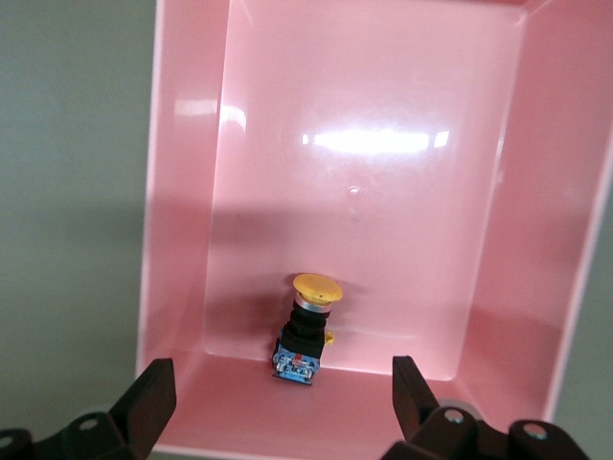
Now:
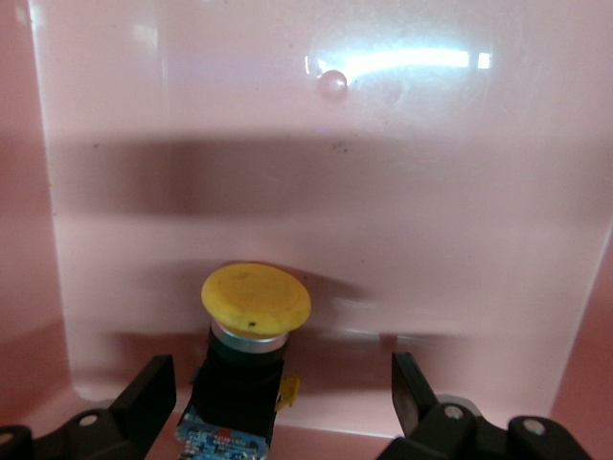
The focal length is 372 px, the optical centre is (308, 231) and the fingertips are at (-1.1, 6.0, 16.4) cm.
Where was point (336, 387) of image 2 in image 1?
[350, 342]
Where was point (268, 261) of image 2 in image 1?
[320, 273]
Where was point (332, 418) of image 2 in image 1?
[347, 362]
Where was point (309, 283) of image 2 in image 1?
[339, 284]
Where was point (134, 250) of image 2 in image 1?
[249, 267]
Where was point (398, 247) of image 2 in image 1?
[382, 267]
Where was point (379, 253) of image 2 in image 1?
[373, 269]
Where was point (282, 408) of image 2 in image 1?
[326, 346]
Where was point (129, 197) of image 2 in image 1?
[251, 239]
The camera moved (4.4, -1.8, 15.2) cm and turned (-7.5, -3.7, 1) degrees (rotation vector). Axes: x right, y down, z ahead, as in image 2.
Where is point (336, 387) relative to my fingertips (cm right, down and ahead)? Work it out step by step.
Same point in image 1: (350, 342)
Lens distortion: small
With the camera's turn undone = (350, 342) rotated by (7.5, 3.7, -1) degrees = (374, 291)
Disparity in y = 291 - 387 = -96 px
Pixels from centre = 291 - 231 = 60 px
Depth = (focal length * move down - pixels from centre * move ahead) / disparity = (372 * (-1.8) - 60 * 15.2) / (-96) = (-669.6 - 912) / (-96) = -1581.6 / (-96) = 16.5 cm
Right of the camera = (x - centre x) * depth / focal length = (336 - 308) * 16.5 / 372 = 1.2 cm
Down from the camera = (y - centre y) * depth / focal length = (387 - 231) * 16.5 / 372 = 6.9 cm
Offset = (right, down, depth) - fingertips = (1.2, 6.9, 16.5) - (-1.1, 6.0, 16.4) = (2.3, 0.9, 0.1) cm
Between the fingers? maybe
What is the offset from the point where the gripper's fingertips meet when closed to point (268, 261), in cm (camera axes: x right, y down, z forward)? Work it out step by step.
Same point in image 1: (320, 273)
Lens distortion: small
With the camera's turn undone = (320, 273) rotated by (7.5, 3.7, -1) degrees = (344, 224)
Disparity in x = 344 - 268 = 76 px
Pixels from centre = 344 - 308 = 36 px
Depth = (focal length * move right - pixels from centre * move ahead) / disparity = (372 * 4.4 - 36 * 15.2) / 76 = (1636.8 - 547.2) / 76 = 1089.6 / 76 = 14.3 cm
Right of the camera = (x - centre x) * depth / focal length = (268 - 308) * 14.3 / 372 = -1.5 cm
Down from the camera = (y - centre y) * depth / focal length = (261 - 231) * 14.3 / 372 = 1.2 cm
Offset = (right, down, depth) - fingertips = (-1.5, 1.2, 14.3) - (-1.1, 6.0, 16.4) = (-0.4, -4.8, -2.1) cm
Between the fingers? no
